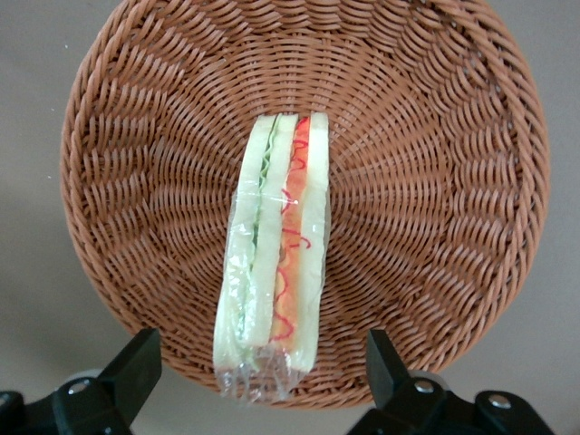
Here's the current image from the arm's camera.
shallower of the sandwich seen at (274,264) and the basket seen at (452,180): sandwich
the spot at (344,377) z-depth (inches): 10.0
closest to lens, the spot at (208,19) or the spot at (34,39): spot at (208,19)
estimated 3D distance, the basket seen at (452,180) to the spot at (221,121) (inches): 6.6
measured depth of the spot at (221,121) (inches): 9.9
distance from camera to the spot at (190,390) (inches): 12.6
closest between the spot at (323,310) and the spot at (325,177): spot at (325,177)
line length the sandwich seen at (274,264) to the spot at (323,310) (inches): 4.8
